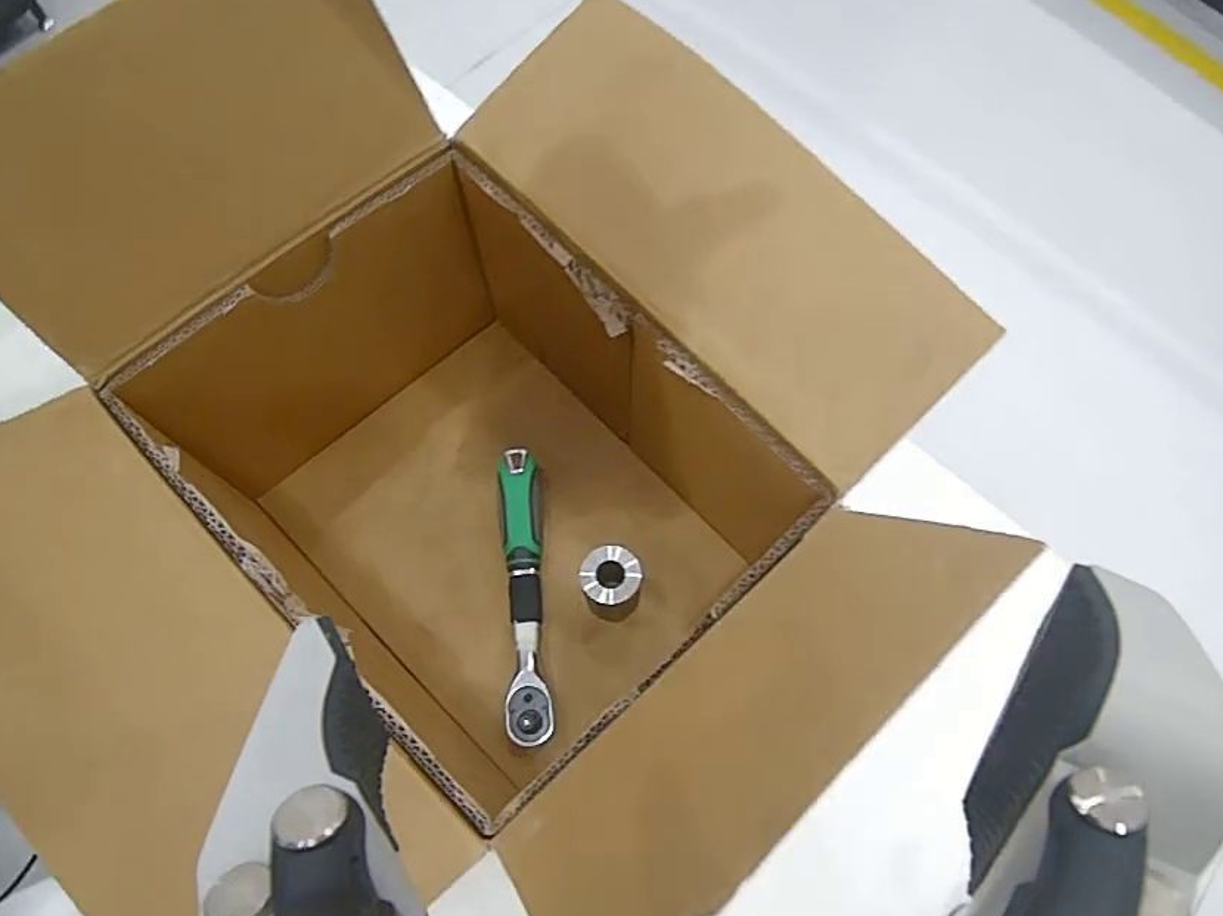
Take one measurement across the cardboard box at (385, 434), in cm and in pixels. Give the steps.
Real size ~ 46.1 cm
Edge pixels: (29, 837), (710, 68)
Apparent size = sqrt((710 - 29)**2 + (837 - 68)**2) = 1027 px
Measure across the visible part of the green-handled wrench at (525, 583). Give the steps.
Real size ~ 19.8 cm
Edge pixels: (521, 448), (530, 746)
Apparent size = sqrt((530 - 521)**2 + (746 - 448)**2) = 298 px
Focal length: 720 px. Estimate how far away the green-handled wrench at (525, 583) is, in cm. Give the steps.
Distance = focal length * real size / apparent size = 720 * 19.8 / 298 = 47.8 cm
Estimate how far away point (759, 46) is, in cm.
157.7
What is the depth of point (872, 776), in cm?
48.2
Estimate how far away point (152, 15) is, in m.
0.293
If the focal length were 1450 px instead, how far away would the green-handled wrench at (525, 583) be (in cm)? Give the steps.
Distance = focal length * real size / apparent size = 1450 * 19.8 / 298 = 96.3 cm
